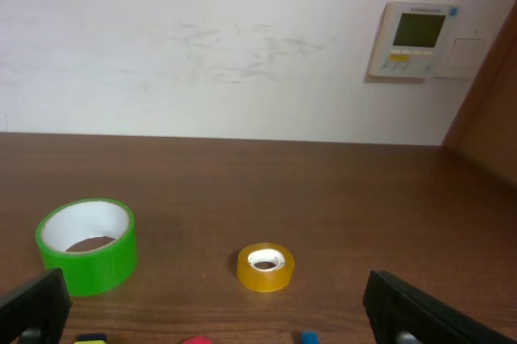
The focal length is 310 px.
Prompt: Would the green tape roll located at <94, 218> have to shift left in the image to move horizontally toward the yellow tape roll located at <264, 268>?
1) yes 2) no
Response: 2

Prompt: If a detector's box slid from the green tape roll located at <94, 218> onto the yellow tape roll located at <264, 268> by mistake, did it slide left or right?
1) right 2) left
Response: 1

